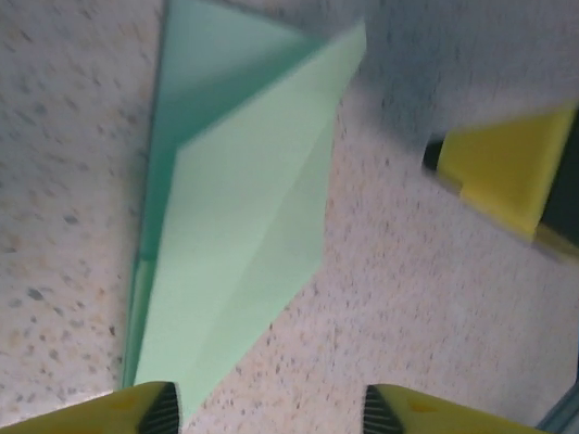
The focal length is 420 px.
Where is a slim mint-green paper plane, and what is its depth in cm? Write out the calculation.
Pixel: (249, 93)
Edge pixels: (202, 401), (267, 20)
Size in pixels = √((267 - 202)² + (401 - 20)²) = 387 px
Actual size ≈ 16.5 cm
Depth = focal length × actual size / size in pixels = 420 × 16.5 / 387 = 17.9 cm
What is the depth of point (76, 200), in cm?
14.0
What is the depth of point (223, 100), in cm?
17.0
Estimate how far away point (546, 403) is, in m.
0.47
